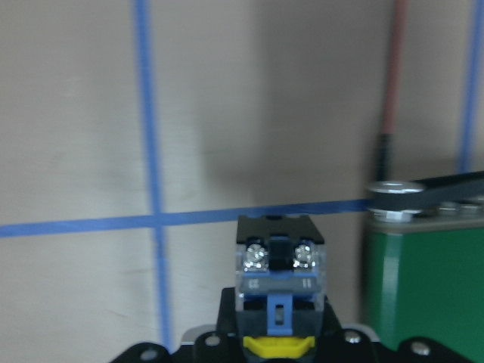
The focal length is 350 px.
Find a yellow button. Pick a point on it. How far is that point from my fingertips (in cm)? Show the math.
Where the fingertips would meet: pixel (271, 308), depth ≈ 16.0 cm
Yellow button: pixel (266, 347), depth ≈ 12.2 cm
Ahead = object depth - fingertip depth = 12.2 - 16.0 = -3.8 cm
Right of the fingertips ≈ -0.5 cm
Down from the fingertips ≈ 0.0 cm
Distance = √(ahead² + right² + down²) = √((-3.8)² + (-0.5)² + 0.0²) = 3.8 cm
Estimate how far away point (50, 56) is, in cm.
24.3
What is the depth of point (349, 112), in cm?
26.2
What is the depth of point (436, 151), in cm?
27.2
